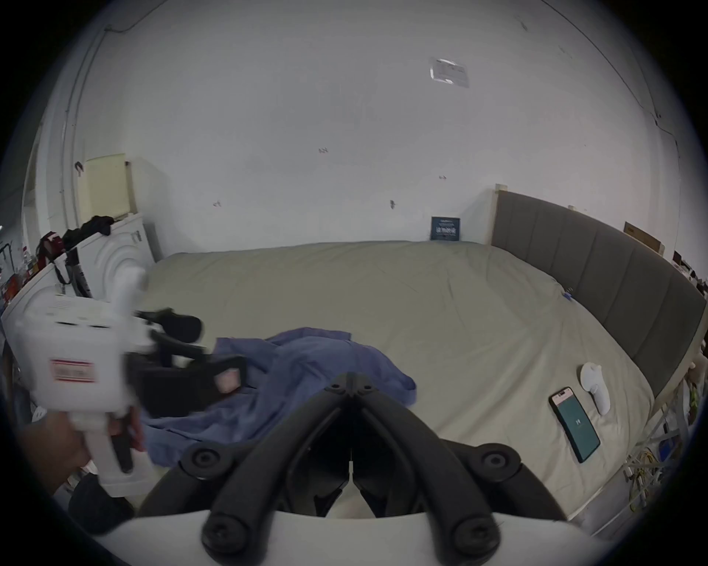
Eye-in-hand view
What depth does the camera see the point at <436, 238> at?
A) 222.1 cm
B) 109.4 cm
B)
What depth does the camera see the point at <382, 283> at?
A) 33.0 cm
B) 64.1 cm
B)
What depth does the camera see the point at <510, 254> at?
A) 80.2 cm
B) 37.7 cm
A)
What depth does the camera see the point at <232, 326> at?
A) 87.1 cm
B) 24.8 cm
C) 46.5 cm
C)
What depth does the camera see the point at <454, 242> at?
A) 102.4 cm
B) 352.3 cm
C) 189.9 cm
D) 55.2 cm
A)
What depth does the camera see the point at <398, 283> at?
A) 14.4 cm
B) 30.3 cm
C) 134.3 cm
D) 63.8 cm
D)
